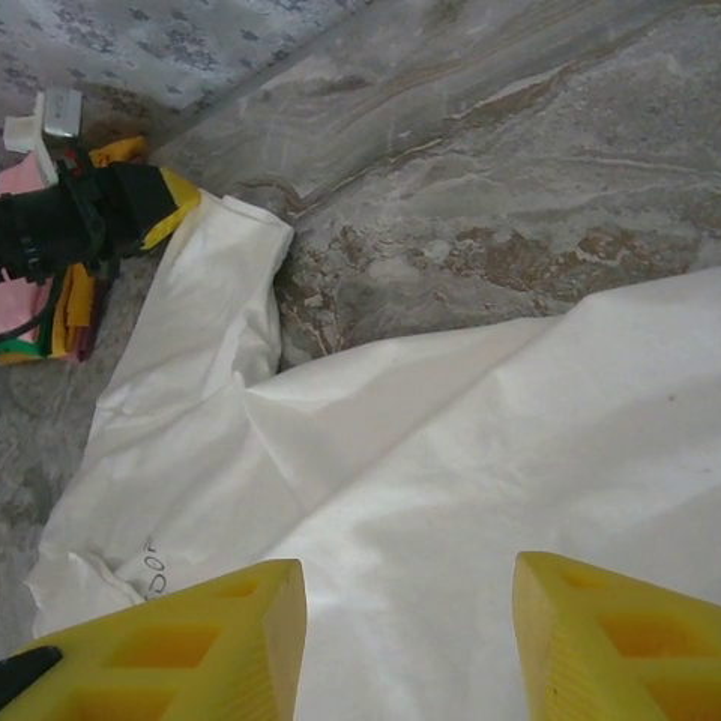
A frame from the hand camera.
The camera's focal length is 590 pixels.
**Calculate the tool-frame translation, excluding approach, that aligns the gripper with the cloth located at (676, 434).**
10.0 cm right and 4.4 cm down.

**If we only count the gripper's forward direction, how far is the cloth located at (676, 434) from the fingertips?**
Approx. 11.3 cm.

